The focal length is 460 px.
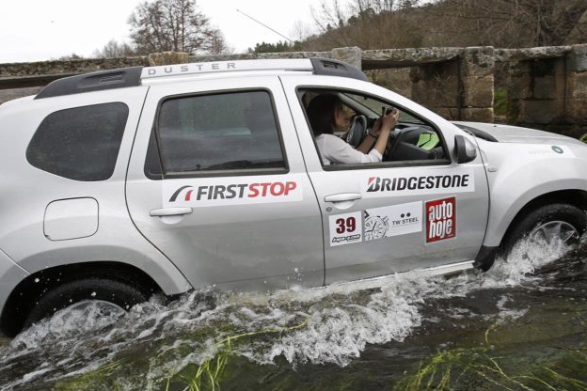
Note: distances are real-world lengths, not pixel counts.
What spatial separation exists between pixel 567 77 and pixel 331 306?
830cm

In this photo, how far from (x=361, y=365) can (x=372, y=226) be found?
2.75 feet

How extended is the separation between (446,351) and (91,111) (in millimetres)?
2511

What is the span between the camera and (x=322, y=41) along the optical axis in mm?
18755

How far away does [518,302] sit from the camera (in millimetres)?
3095

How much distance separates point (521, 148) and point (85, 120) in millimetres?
2943

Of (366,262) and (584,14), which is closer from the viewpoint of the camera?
(366,262)

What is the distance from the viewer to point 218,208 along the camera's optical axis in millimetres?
2744

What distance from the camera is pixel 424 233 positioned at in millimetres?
3066

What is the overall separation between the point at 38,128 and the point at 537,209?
3337 mm

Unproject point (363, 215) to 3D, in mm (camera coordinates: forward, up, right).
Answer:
(2924, -125, 452)

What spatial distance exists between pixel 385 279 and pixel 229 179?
4.05ft

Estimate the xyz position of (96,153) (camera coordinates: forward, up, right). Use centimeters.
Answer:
(274, 25, -114)

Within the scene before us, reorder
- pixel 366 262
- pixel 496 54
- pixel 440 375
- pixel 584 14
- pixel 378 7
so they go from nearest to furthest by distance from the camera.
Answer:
pixel 440 375 → pixel 366 262 → pixel 496 54 → pixel 584 14 → pixel 378 7

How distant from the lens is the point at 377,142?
3247 mm

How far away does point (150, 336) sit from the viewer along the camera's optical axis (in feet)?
9.42

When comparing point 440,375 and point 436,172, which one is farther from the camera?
point 436,172

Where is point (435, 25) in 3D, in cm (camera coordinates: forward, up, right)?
(1387, 528, 441)

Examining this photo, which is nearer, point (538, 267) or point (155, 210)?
point (155, 210)

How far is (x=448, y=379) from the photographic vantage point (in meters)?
2.42

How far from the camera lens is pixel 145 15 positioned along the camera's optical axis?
29.6 metres

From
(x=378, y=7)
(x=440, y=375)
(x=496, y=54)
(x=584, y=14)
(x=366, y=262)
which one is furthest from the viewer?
(x=378, y=7)

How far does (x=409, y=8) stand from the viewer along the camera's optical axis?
15.2m
